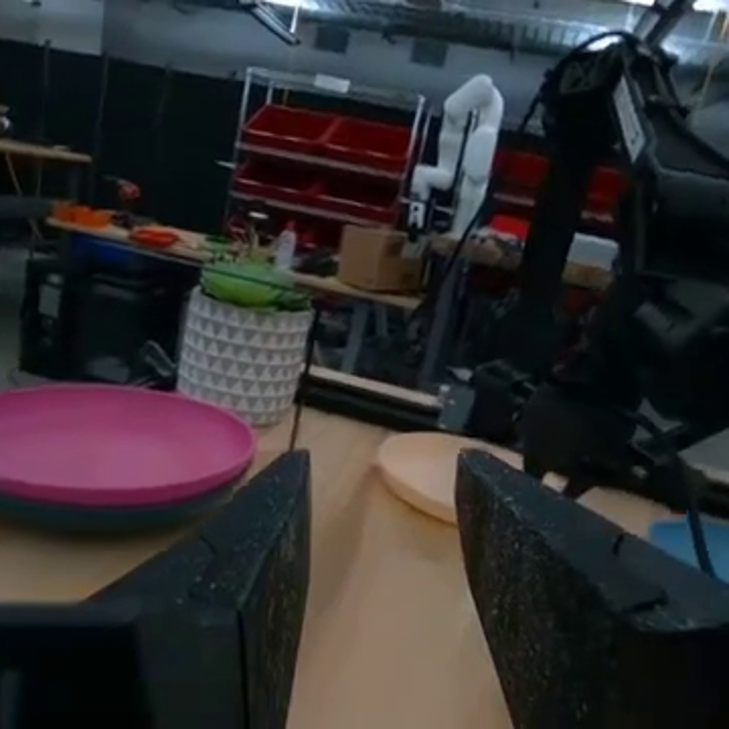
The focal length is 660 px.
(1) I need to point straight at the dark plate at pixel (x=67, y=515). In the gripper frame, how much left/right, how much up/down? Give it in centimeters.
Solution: 15.6 cm to the left, 14.0 cm down
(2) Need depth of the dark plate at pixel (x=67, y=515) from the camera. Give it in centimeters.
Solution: 35.6 cm
